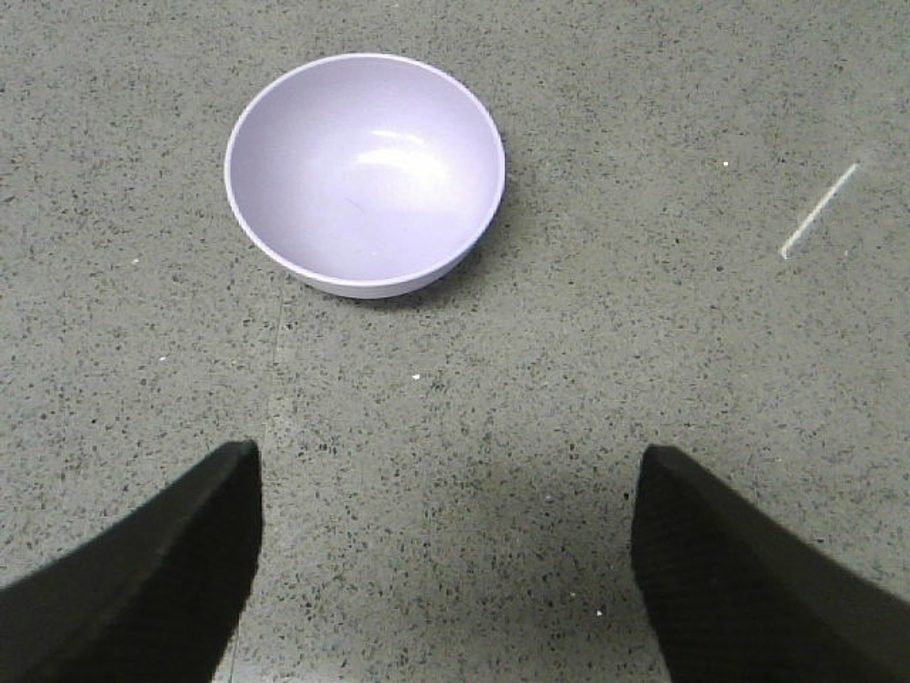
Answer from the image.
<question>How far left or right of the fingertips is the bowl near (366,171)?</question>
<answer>Roughly 0.045 m to the left for the bowl near (366,171).</answer>
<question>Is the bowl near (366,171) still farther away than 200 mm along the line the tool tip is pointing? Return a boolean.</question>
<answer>True</answer>
